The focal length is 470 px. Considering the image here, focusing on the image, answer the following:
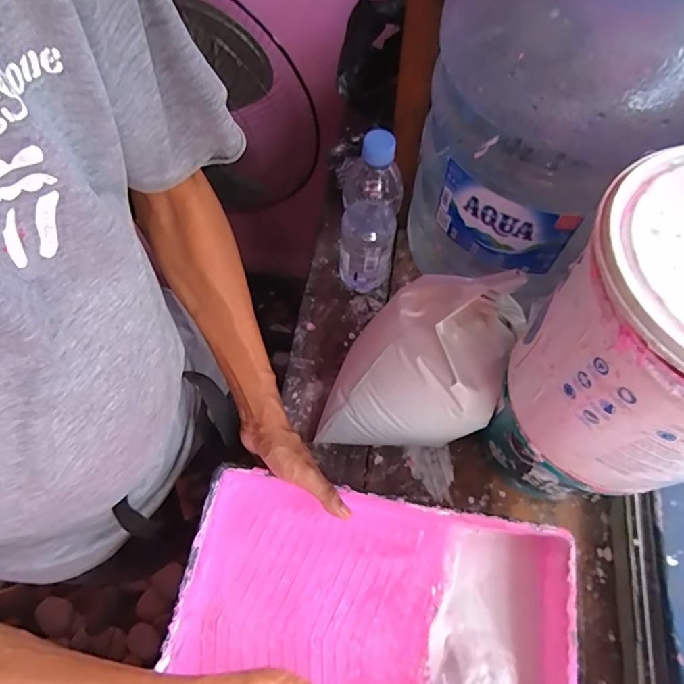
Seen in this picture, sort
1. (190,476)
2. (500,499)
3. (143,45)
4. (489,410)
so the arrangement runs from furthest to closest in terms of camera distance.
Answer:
(190,476), (500,499), (489,410), (143,45)

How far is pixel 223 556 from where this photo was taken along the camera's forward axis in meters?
0.454

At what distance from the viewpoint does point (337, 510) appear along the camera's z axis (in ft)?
1.444

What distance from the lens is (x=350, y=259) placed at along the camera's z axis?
0.601 meters

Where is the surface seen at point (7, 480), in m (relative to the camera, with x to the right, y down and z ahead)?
(-0.201, 0.083, 0.283)

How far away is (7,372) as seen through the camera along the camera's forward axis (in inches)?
10.20

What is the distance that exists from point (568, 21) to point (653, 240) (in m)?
0.177

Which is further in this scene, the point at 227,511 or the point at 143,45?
the point at 227,511

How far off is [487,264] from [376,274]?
15.2 cm

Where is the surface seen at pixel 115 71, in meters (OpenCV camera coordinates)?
(-0.126, -0.150, 0.262)

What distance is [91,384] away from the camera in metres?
0.305

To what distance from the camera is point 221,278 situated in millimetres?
409

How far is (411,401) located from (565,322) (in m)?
0.219

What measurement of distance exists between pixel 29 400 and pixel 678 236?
379mm

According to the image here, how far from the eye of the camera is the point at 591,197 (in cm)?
41.2

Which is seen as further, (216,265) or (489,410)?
(489,410)

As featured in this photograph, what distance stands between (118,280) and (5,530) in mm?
178

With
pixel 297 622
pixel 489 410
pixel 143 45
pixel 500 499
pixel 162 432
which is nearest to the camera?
pixel 143 45

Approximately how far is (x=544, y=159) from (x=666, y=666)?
0.467 m

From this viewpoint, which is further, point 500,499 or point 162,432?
point 500,499

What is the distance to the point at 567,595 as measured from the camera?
0.436 meters

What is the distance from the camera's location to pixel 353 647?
444 millimetres

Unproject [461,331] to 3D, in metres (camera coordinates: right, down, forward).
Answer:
(0.128, -0.011, 0.501)
